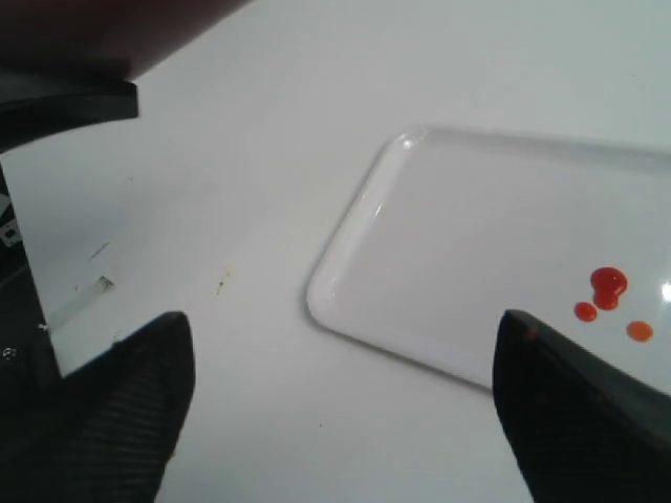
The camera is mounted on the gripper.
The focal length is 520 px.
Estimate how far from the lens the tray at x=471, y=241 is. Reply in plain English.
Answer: Maybe 14.2 inches.
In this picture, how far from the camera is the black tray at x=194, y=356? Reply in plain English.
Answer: I don't see the black tray anywhere in the frame.
